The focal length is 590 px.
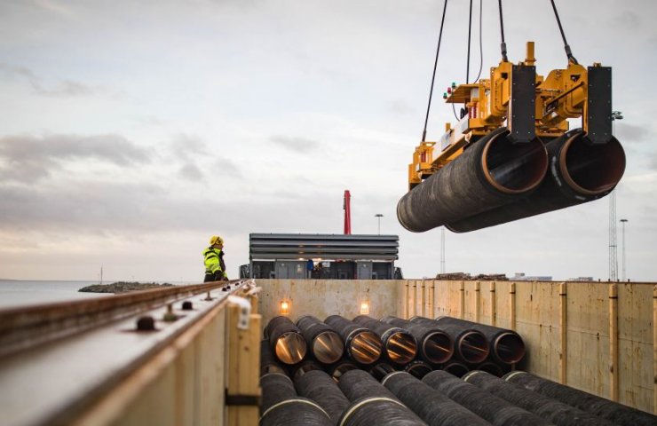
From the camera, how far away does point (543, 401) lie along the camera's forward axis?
9523 millimetres

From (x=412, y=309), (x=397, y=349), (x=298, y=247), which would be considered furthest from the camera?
(x=298, y=247)

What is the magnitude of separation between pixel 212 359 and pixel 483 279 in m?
17.8

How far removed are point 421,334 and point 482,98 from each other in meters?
6.26

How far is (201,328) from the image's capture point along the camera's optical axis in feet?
9.98

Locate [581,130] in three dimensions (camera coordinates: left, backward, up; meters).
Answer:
(-4.44, -10.38, 1.44)

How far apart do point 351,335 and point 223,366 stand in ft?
37.0

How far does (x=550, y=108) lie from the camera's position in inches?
442

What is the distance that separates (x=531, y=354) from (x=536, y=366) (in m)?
0.31

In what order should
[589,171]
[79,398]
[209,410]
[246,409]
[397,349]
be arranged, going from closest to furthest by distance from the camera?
[79,398], [209,410], [246,409], [589,171], [397,349]

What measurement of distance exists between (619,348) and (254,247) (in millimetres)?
18225

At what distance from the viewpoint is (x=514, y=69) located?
34.7 feet

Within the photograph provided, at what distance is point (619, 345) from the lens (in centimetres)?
1021

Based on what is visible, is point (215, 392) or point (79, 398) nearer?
point (79, 398)

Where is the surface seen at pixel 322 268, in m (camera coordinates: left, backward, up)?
(0.27, -27.64, -2.60)

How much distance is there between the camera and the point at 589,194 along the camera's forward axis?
34.9 ft

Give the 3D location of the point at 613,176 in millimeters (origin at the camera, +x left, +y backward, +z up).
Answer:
(-5152, -10695, 667)

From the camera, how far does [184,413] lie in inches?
97.6

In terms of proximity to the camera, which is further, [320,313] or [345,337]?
[320,313]

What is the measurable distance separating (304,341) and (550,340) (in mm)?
6151

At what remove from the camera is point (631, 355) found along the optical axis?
9844 mm

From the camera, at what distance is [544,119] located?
11.4 m
